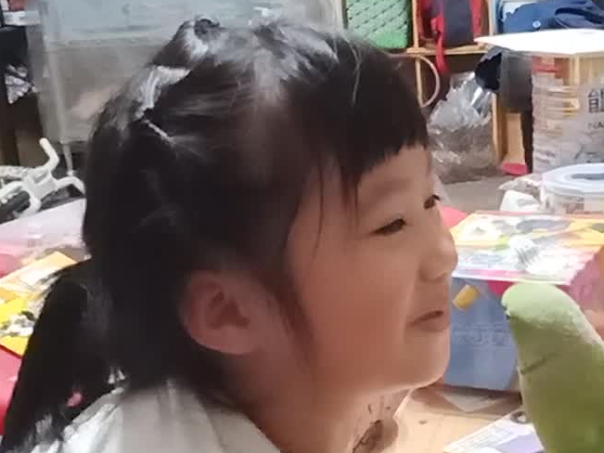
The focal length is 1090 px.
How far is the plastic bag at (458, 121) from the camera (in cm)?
325.0
